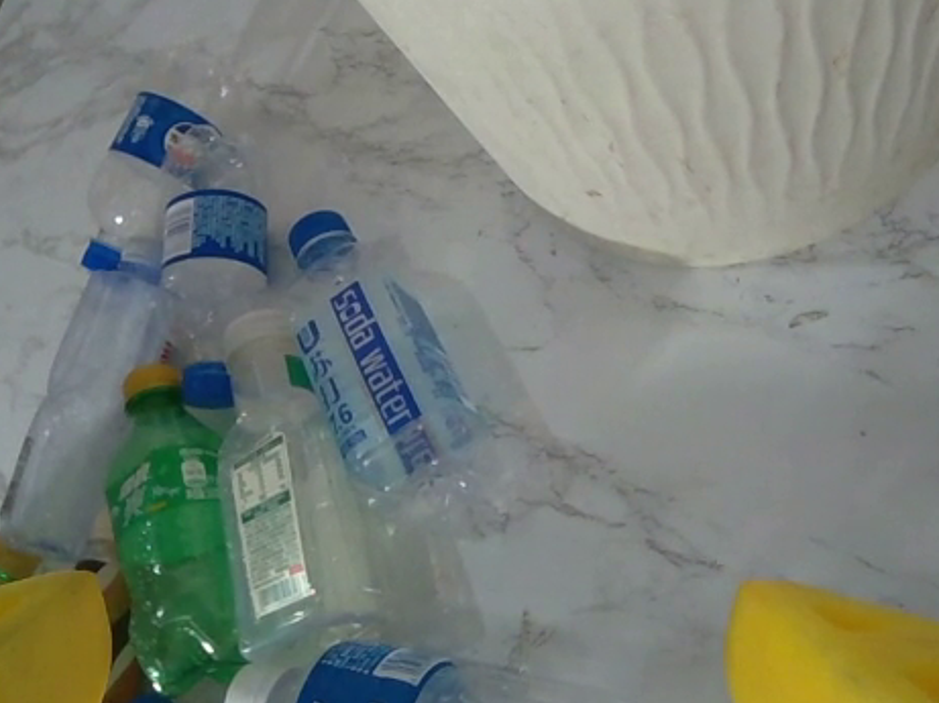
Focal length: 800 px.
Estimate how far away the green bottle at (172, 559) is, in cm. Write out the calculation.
Physical size ~ 16.1 cm
Edge pixels: (153, 363), (186, 692)
Size in pixels = sqrt((186 - 153)**2 + (692 - 363)**2) = 331 px
Depth = focal length * physical size / size in pixels = 800 * 16.1 / 331 = 38.9 cm
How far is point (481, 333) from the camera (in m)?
0.389
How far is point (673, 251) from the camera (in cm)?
34.0
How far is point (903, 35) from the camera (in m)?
0.226
